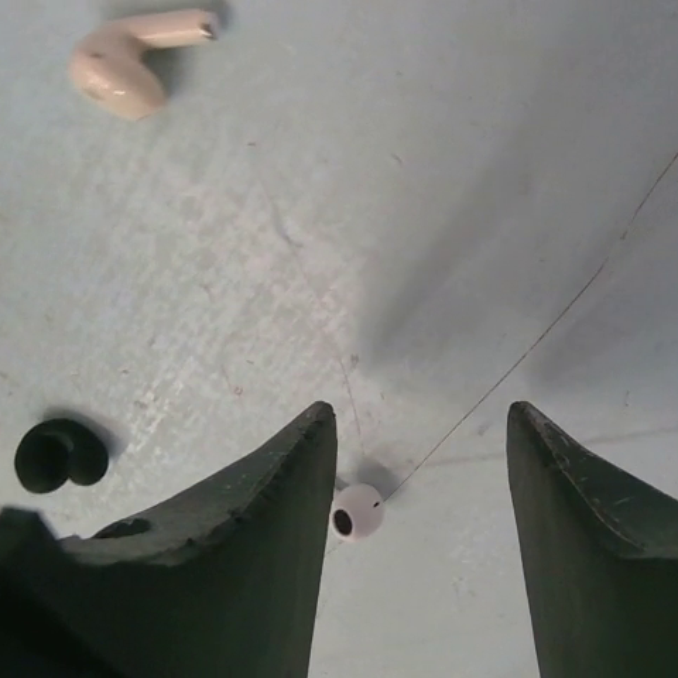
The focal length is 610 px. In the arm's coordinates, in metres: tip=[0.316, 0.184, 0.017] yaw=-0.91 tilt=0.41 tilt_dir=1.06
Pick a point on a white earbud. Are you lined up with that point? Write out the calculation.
White earbud: at (356, 510)
Where the gripper would land: (427, 384)
Error right in the image ≈ -0.020 m
Error up in the image ≈ -0.039 m
Image right, in the arm's axes = (cos(yaw), sin(yaw)) = (cos(-0.91), sin(-0.91)) = (0.614, -0.790)
Image up, in the arm's axes = (-sin(yaw), cos(yaw)) = (0.790, 0.614)
Move = error right · image right + error up · image up = -0.020 · (0.614, -0.790) + (-0.039) · (0.790, 0.614) = (-0.043, -0.008) m
New position = tip + move = (0.316, 0.184) + (-0.043, -0.008) = (0.273, 0.176) m
Length of the move = √((-0.043)² + (-0.008)²) = 0.044 m
Lined up (within 0.02 m)? 0.044 ≥ 0.02, so no
